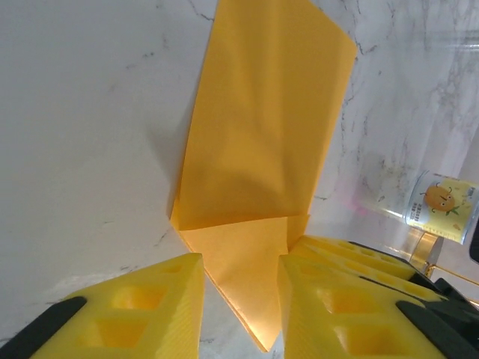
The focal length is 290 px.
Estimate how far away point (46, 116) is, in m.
0.072
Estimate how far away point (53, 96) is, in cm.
7.2
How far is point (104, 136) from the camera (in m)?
0.084
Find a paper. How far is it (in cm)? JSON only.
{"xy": [278, 65], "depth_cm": 12.5}
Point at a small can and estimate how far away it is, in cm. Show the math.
Position in the image: (443, 207)
Endpoints: (435, 233), (454, 178)
Size in pixels = √((454 - 435)² + (233 - 178)²) = 58 px
Actual size ≈ 6.9 cm
Distance from the camera = focal length · actual size / size in pixels = 290 · 6.9 / 58 = 34.5 cm
